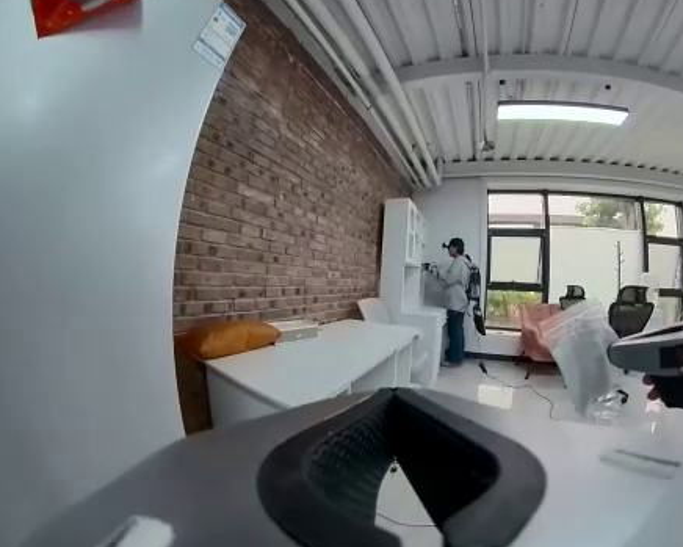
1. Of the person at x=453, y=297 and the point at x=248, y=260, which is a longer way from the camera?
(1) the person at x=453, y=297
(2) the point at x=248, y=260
(1) the person at x=453, y=297
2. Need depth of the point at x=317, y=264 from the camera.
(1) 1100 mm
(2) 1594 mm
(2) 1594 mm
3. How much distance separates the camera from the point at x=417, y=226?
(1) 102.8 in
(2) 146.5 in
(1) 102.8 in
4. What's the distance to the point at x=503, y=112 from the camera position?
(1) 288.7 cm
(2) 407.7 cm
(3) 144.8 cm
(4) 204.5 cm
(3) 144.8 cm
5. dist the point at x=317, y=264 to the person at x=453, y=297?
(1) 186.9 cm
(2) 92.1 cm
(1) 186.9 cm
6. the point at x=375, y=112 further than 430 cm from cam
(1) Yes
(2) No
(2) No
